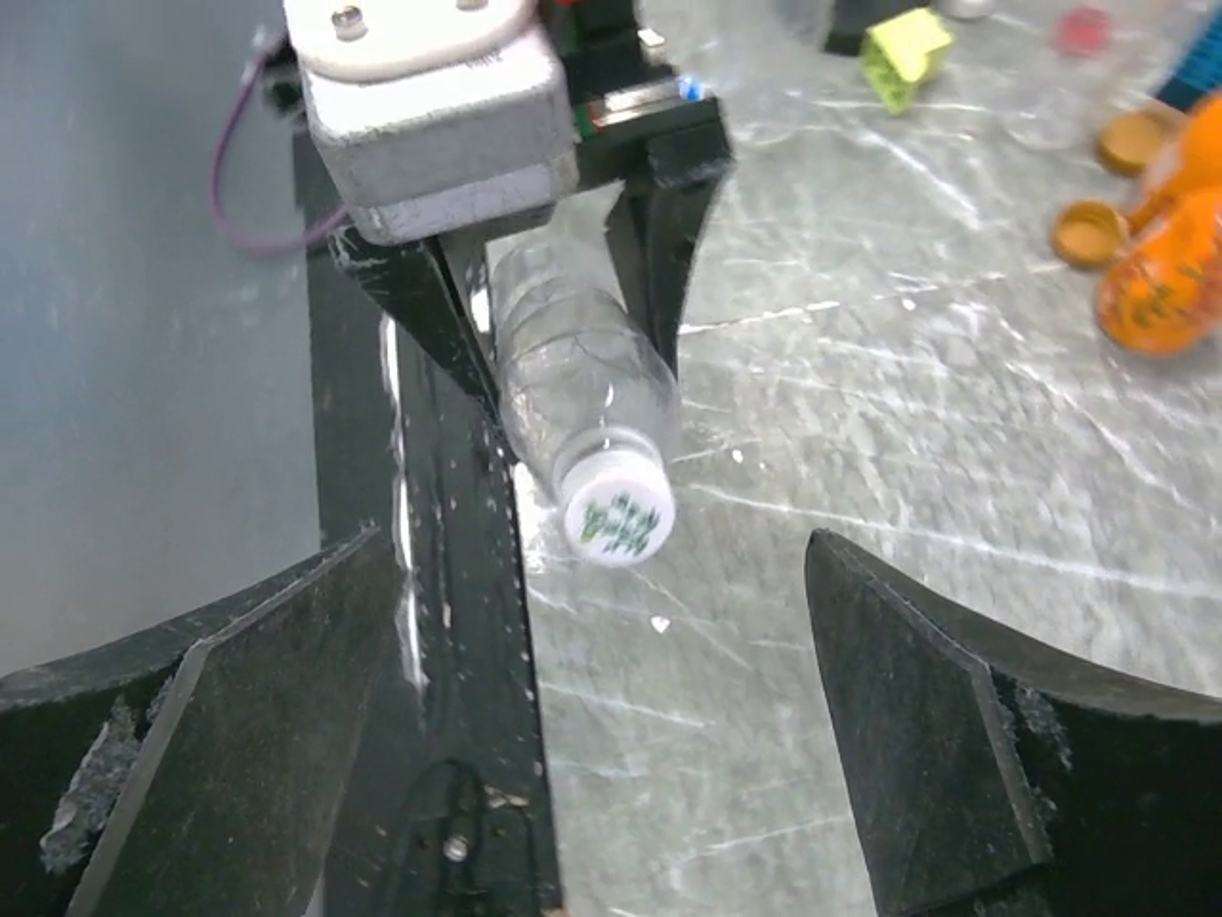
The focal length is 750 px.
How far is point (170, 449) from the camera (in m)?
0.472
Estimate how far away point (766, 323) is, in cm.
46.2
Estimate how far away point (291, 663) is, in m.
0.104
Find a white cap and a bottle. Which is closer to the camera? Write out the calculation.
White cap: at (617, 497), depth ~ 19.0 cm
Bottle: at (587, 386), depth ~ 22.3 cm
Compare the depths: 19.0 < 22.3
Closer to the camera: white cap
